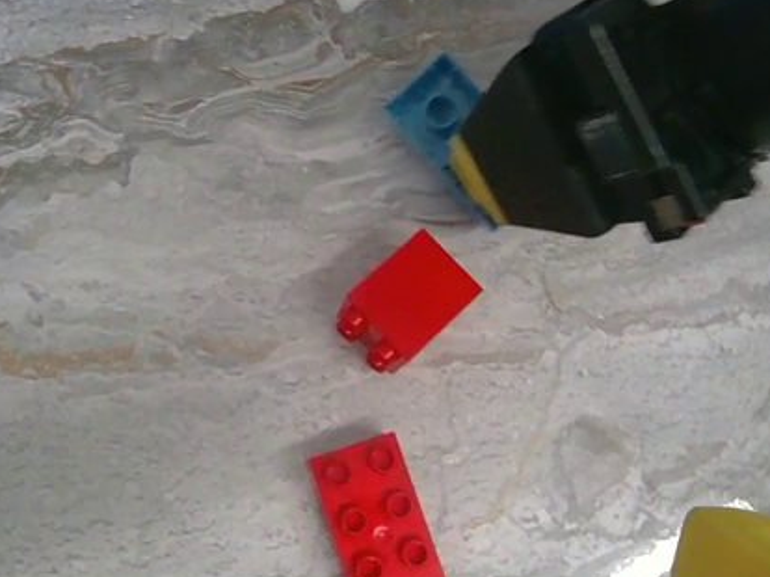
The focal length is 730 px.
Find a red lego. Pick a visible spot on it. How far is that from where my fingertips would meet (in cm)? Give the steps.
Where the fingertips would meet: at (311, 549), depth: about 9.3 cm
Red lego: at (393, 570), depth: about 24.2 cm
Ahead = object depth - fingertip depth = 24.2 - 9.3 = 14.9 cm
Right of the fingertips: about 2.9 cm
Down from the fingertips: about 6.3 cm
Straight-line distance = sqrt(ahead^2 + right^2 + down^2) = sqrt(14.9^2 + 2.9^2 + 6.3^2) = 16.4 cm
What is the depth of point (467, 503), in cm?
26.8
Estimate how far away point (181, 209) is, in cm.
29.2
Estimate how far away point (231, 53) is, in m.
0.31
